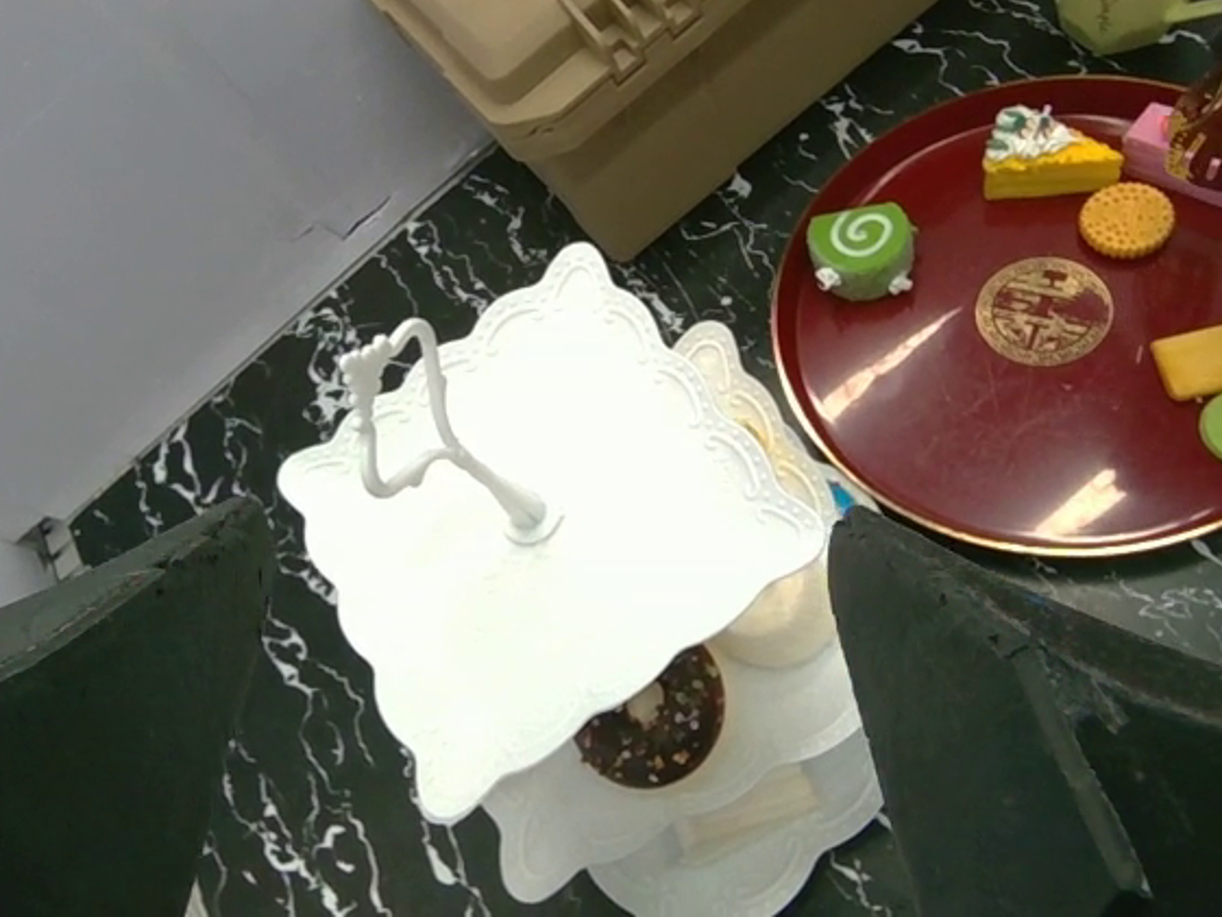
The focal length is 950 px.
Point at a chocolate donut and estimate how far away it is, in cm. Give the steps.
Position in the image: (645, 741)
Edge pixels: (602, 774), (721, 686)
Span in the image = √((721 - 602)² + (774 - 686)²) = 148 px
Real span ≈ 5.9 cm
Distance = focal length · real span / span in the image = 950 · 5.9 / 148 = 37.9 cm
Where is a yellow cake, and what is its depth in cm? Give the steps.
Position in the image: (1044, 160)
Edge pixels: (1050, 116), (1054, 194)
Span in the image = √((1054 - 1050)² + (194 - 116)²) = 78 px
Real span ≈ 4.5 cm
Distance = focal length · real span / span in the image = 950 · 4.5 / 78 = 54.8 cm
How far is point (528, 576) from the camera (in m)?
0.303
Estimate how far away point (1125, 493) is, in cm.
48.1
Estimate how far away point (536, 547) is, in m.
0.306
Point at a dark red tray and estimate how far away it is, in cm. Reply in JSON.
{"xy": [1024, 443], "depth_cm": 51.0}
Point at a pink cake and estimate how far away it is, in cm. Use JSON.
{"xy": [1146, 142], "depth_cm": 52.3}
